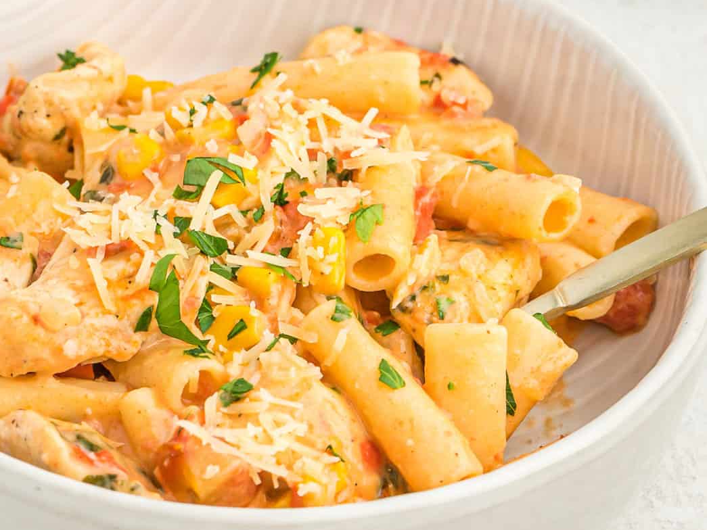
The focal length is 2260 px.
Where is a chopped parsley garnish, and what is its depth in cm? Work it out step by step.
Location: (171, 304)
Edges: (156, 262), (201, 354)
Size in pixels = √((201 - 156)² + (354 - 262)²) = 102 px
Physical size ≈ 2.0 cm
Distance from the camera = focal length · physical size / size in pixels = 2260 · 2.0 / 102 = 44.3 cm
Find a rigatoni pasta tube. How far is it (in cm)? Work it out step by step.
Location: (327, 82)
Edges: (159, 99), (416, 80)
Size in pixels = √((416 - 159)² + (99 - 80)²) = 258 px
Physical size ≈ 5.6 cm
Distance from the camera = focal length · physical size / size in pixels = 2260 · 5.6 / 258 = 49.1 cm
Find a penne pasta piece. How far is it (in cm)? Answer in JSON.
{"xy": [17, 396], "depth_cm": 43.2}
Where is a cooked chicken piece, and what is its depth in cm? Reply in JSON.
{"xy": [68, 451], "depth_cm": 40.9}
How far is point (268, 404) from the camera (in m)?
0.415
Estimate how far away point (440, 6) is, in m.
0.522
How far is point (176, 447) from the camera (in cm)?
41.6
